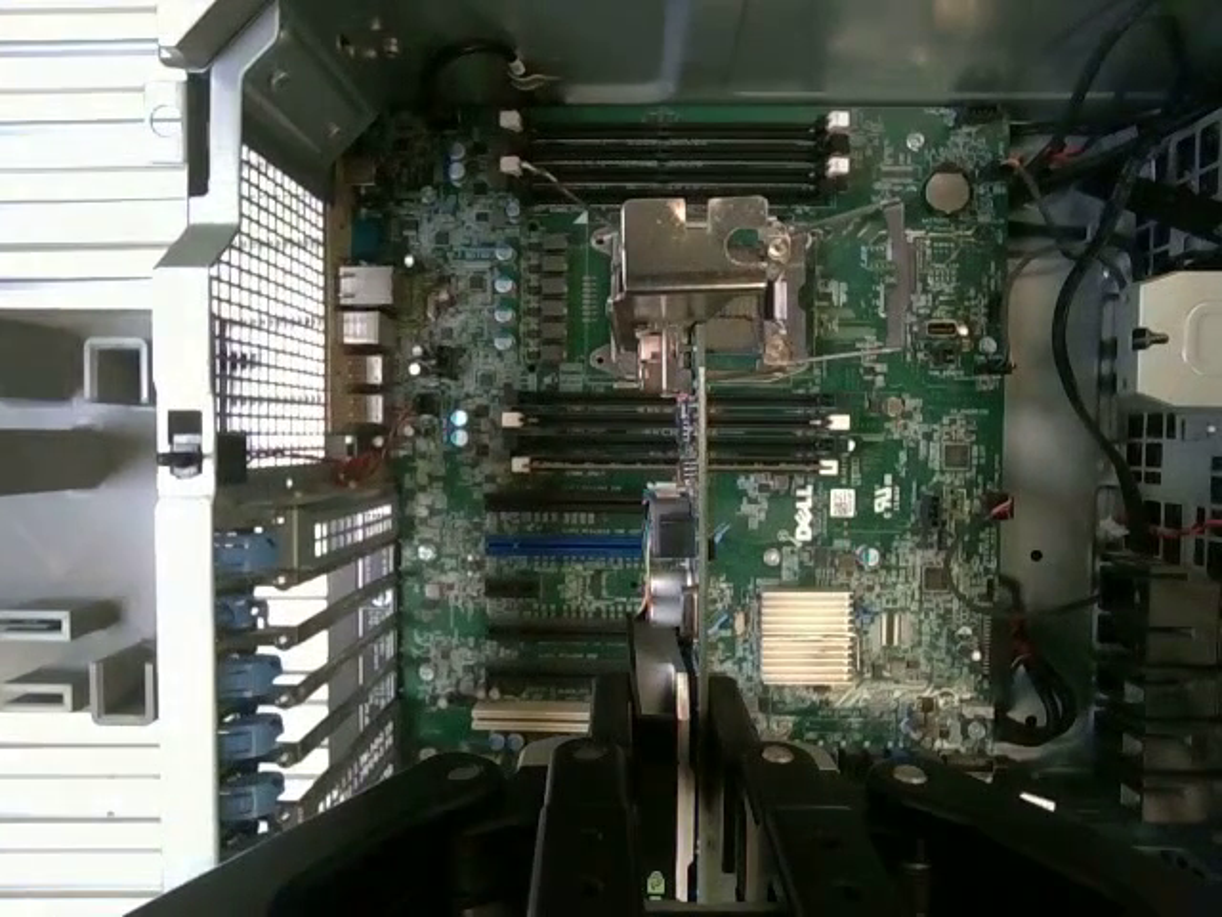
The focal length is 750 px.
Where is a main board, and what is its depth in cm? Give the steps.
Pixel: (524, 568)
Edge pixels: (397, 436), (1000, 431)
Apparent size = √((1000 − 397)² + (436 − 431)²) = 603 px
True size ≈ 28.2 cm
Distance = focal length × true size / apparent size = 750 × 28.2 / 603 = 35.1 cm
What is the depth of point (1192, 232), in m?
0.311
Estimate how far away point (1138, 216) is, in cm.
34.2
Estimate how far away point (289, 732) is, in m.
0.256
